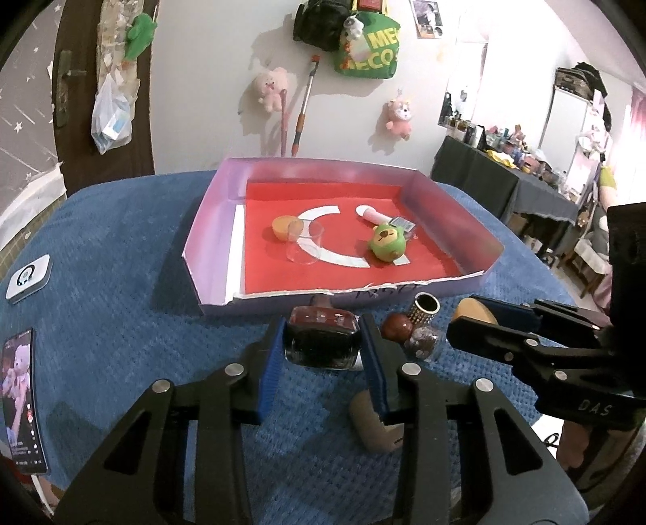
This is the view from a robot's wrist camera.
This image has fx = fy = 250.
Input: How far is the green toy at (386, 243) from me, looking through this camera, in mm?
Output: about 270 mm
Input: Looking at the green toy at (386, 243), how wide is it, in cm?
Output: about 4.0 cm
